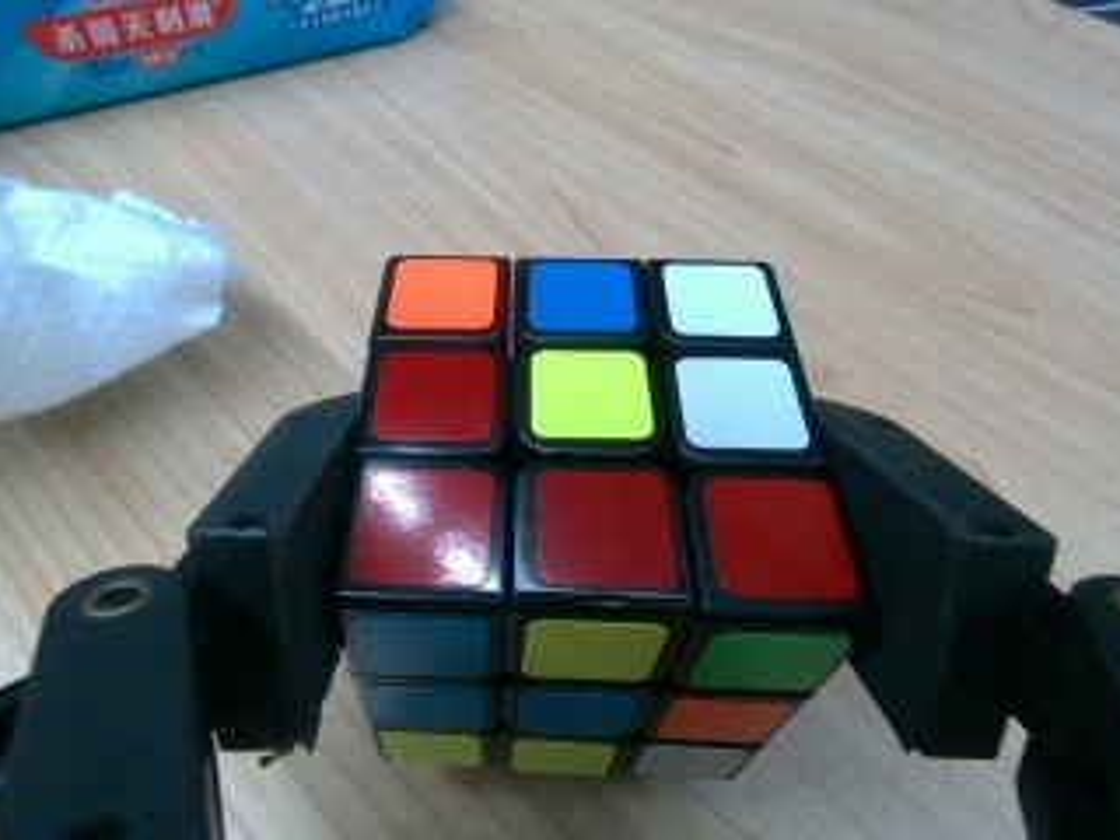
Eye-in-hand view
Operator: Hey, how wide's the multicoloured black-framed puzzle cube seen at 600,579? Round it.
Robot: 5 cm
Operator: Whats the length of the multicoloured black-framed puzzle cube seen at 600,579
Round it.
Robot: 7 cm
Operator: The multicoloured black-framed puzzle cube seen at 600,579 — depth? Round it.
Robot: 7 cm
